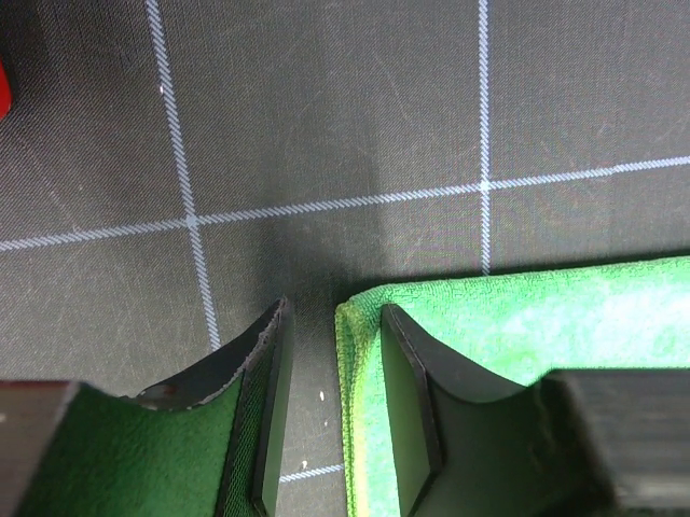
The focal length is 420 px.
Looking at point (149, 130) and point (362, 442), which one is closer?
point (149, 130)

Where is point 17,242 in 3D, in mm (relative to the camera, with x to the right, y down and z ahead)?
(-103, -6, 131)

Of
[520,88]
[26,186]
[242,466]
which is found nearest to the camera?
[242,466]

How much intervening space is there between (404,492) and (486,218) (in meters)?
0.10

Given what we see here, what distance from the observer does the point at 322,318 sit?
15.6 centimetres

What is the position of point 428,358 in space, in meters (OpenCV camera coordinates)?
(0.018, 0.021, 0.092)

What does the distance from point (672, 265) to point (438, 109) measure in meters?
0.12

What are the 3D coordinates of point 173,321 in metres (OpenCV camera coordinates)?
(-0.060, 0.021, 0.146)

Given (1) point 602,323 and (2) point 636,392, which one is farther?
(1) point 602,323

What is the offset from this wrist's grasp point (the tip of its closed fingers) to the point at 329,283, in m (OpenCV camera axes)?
(-0.003, -0.010, 0.004)

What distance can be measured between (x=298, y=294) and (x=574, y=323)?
107mm

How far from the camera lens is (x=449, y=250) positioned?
0.16m

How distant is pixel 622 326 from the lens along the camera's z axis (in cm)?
16.9

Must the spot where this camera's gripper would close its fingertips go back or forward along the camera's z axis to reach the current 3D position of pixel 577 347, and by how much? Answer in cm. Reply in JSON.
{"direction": "forward", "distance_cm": 1.8}

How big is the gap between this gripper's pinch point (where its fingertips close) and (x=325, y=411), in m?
0.04

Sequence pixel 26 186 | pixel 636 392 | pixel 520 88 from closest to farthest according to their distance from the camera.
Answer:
pixel 636 392, pixel 26 186, pixel 520 88

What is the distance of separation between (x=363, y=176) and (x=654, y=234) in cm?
12.7

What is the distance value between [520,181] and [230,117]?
0.10 metres

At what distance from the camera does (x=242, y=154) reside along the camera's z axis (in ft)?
0.45

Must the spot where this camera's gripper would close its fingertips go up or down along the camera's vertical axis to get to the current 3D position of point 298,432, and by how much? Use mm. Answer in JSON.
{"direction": "down", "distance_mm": 49}

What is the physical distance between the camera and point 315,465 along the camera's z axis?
17.2cm

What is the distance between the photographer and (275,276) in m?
0.15

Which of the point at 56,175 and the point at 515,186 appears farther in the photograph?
the point at 515,186

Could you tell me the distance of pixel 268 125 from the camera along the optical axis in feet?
0.45

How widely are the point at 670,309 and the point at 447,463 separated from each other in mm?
164

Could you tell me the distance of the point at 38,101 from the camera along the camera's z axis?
12.3 centimetres

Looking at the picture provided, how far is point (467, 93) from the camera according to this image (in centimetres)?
14.5
